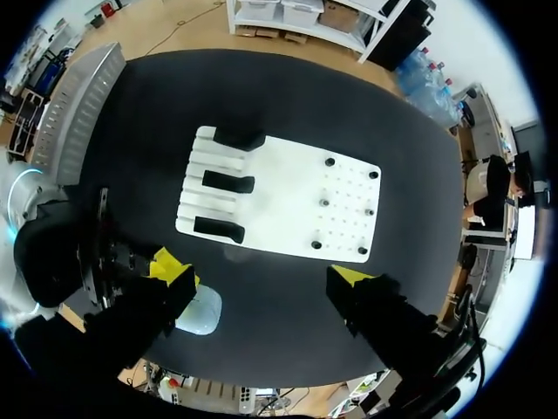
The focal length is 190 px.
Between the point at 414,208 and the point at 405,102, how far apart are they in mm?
244

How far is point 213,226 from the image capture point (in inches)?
8.58

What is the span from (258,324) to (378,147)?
0.357 metres

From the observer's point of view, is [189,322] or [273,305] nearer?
[189,322]

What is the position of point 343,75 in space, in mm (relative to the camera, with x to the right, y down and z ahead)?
(147, -250, 274)

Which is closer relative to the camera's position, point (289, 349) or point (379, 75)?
point (289, 349)

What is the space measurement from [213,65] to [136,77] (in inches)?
7.00

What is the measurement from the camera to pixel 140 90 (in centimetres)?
24.4

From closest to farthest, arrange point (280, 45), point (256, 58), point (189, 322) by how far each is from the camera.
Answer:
1. point (189, 322)
2. point (256, 58)
3. point (280, 45)

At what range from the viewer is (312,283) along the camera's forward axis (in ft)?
0.837

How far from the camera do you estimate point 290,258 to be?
25.4cm

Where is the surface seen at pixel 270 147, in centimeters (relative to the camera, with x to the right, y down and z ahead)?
(0.4, -7.9, 25.0)

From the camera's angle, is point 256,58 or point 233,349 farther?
point 256,58

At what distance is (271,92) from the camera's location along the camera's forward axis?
0.856 ft

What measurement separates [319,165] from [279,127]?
3.20 inches

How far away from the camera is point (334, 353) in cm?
25.3

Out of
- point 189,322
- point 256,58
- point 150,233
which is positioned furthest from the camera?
point 256,58

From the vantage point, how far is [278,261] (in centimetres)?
25.2

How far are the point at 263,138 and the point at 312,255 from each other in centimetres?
17.1

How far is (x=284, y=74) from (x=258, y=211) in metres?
0.240

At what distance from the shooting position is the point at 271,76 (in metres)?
0.263

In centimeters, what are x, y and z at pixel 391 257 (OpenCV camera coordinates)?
(22.0, 9.6, 26.6)

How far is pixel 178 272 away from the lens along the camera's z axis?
3.41 inches
